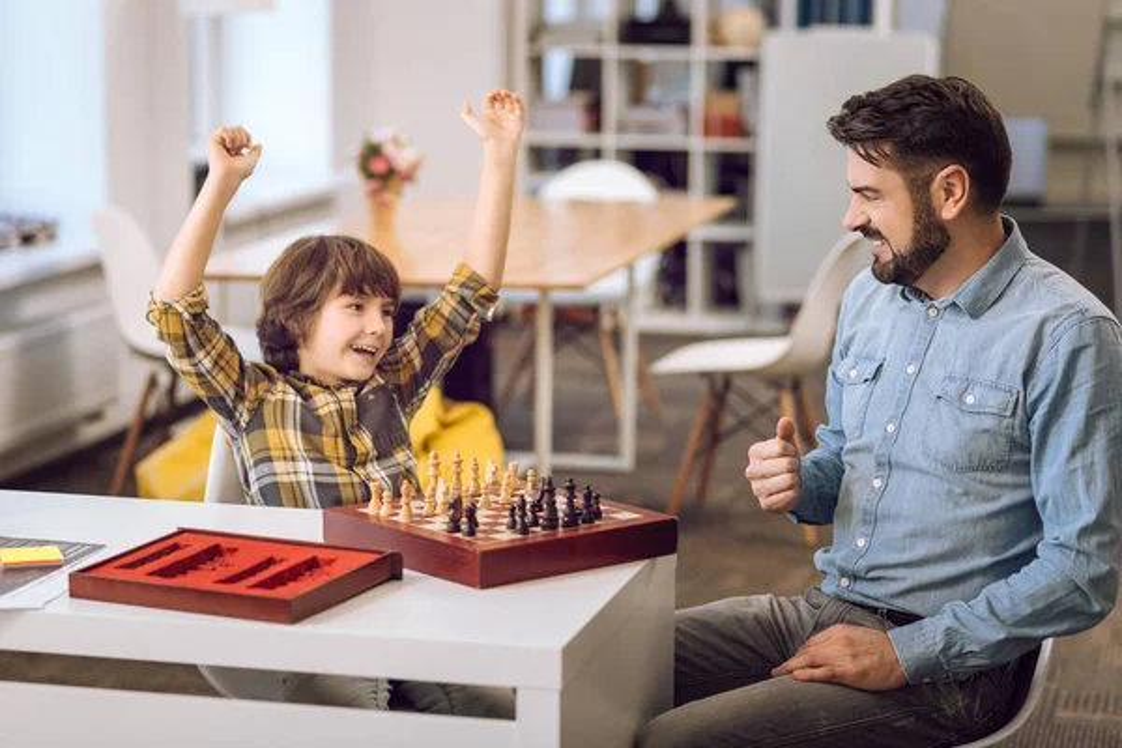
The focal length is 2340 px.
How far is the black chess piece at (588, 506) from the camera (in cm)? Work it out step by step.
Edges: (588, 485), (588, 523)
Physical size ≈ 5.1 cm
Apparent size = 523 - 485 = 38 px
Distance = focal length × physical size / apparent size = 2340 × 5.1 / 38 = 314.1 cm
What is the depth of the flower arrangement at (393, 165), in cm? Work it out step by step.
Edges: (383, 130), (383, 198)
Physical size ≈ 18.2 cm
Apparent size = 198 - 130 = 68 px
Distance = focal length × physical size / apparent size = 2340 × 18.2 / 68 = 626.3 cm
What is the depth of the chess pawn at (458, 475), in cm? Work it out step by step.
Edges: (457, 453), (457, 497)
Physical size ≈ 5.9 cm
Apparent size = 497 - 453 = 44 px
Distance = focal length × physical size / apparent size = 2340 × 5.9 / 44 = 313.8 cm
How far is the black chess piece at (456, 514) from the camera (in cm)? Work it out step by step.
Edges: (457, 495), (454, 533)
Physical size ≈ 4.9 cm
Apparent size = √((457 - 454)² + (533 - 495)²) = 38 px
Distance = focal length × physical size / apparent size = 2340 × 4.9 / 38 = 301.7 cm
